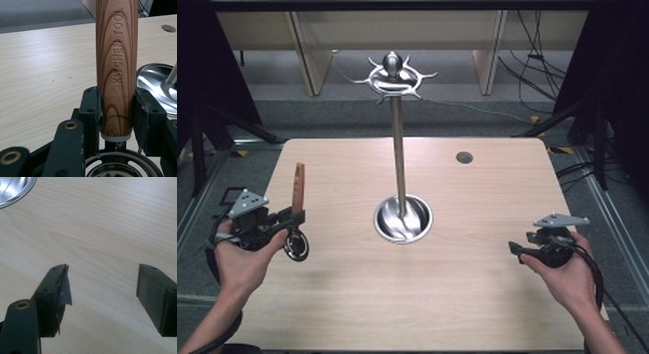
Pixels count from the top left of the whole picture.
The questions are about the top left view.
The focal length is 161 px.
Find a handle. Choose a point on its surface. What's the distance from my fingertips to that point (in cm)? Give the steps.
Where the fingertips would meet: pixel (116, 99), depth ~ 11.4 cm
Handle: pixel (116, 66), depth ~ 9.4 cm
Ahead = object depth - fingertip depth = 9.4 - 11.4 = -2.0 cm
Right of the fingertips ~ -0.1 cm
Down from the fingertips ~ -2.0 cm
Straight-line distance = sqrt(ahead**2 + right**2 + down**2) = sqrt((-2.0)**2 + (-0.1)**2 + (-2.0)**2) = 2.8 cm
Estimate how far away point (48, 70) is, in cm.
34.2
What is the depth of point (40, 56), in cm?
36.8
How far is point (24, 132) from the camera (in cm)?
24.9
